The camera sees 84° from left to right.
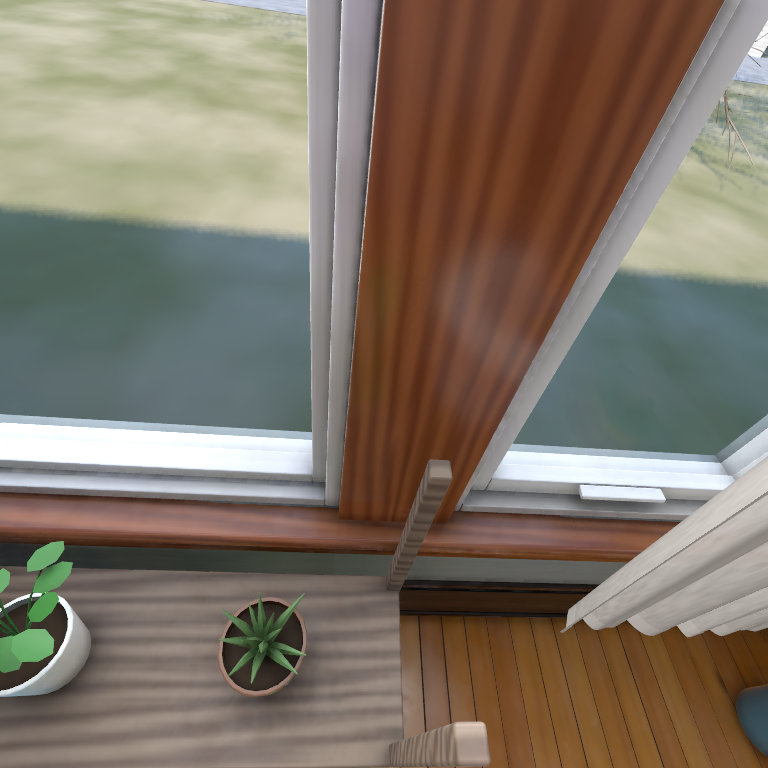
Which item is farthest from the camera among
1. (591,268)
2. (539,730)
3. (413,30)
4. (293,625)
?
(539,730)

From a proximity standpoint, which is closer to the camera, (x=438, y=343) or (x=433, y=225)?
(x=433, y=225)

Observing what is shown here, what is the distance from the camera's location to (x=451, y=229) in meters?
0.301

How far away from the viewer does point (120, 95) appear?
19.614 feet

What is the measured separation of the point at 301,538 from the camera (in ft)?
2.056

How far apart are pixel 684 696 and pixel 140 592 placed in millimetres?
1210

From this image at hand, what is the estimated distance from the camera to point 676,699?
3.272 ft

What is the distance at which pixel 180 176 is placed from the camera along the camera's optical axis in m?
4.576

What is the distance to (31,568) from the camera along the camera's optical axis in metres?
0.460

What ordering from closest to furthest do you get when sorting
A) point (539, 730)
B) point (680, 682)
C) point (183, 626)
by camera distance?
point (183, 626), point (539, 730), point (680, 682)

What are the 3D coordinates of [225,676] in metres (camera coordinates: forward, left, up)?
(0.482, 0.179, -0.331)

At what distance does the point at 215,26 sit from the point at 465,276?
41.782 ft

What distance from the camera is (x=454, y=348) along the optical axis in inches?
15.22

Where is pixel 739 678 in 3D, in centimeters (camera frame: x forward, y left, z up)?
(104.3, -87.0, -72.1)

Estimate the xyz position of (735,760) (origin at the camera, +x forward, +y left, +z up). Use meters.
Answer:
(0.933, -0.770, -0.825)

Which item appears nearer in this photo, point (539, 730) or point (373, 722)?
point (373, 722)

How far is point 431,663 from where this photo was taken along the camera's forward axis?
3.241ft

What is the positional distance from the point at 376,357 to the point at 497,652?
3.134 feet

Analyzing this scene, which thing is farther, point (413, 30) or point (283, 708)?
point (283, 708)

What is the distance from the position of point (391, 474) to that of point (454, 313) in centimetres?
26.7

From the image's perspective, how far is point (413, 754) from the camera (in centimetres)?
38.8

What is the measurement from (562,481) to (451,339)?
1.364 ft

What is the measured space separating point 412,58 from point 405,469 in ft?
1.390
